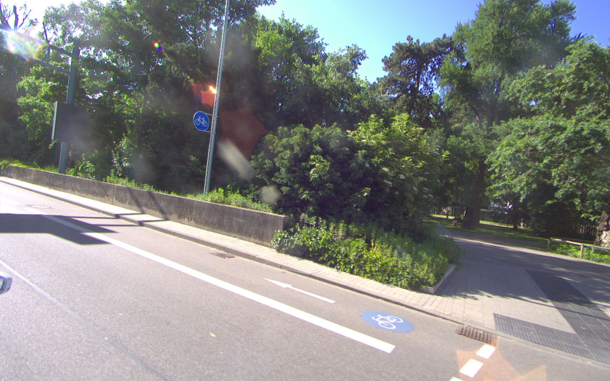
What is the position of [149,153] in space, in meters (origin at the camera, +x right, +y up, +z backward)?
(-7.45, 2.06, -14.86)

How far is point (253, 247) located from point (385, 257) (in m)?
3.29

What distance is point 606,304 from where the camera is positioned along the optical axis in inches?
274

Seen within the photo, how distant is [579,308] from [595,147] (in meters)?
11.5

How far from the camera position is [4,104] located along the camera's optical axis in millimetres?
27043

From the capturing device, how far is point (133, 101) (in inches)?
789

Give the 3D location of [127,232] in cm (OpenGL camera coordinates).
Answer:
(-472, -84, -828)

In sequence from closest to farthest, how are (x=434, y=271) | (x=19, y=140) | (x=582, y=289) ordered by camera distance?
1. (x=434, y=271)
2. (x=582, y=289)
3. (x=19, y=140)

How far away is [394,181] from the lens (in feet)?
30.2

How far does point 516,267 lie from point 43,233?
13.0 meters

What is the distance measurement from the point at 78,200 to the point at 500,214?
2305 inches

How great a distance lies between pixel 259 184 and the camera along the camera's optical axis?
9.82 meters

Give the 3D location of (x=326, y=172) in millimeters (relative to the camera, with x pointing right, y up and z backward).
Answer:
(518, 643, -7996)

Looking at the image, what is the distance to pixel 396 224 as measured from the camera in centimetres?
910

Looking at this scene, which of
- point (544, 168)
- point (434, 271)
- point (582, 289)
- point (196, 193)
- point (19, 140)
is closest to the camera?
point (434, 271)

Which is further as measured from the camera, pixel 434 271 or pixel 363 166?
pixel 363 166

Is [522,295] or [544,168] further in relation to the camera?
[544,168]

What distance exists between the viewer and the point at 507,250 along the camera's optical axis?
1514 centimetres

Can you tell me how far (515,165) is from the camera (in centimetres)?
1659

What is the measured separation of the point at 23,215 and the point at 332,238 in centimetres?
834

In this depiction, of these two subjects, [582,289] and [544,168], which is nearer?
[582,289]

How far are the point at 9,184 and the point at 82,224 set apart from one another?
12355 millimetres

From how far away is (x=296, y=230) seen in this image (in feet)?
26.2
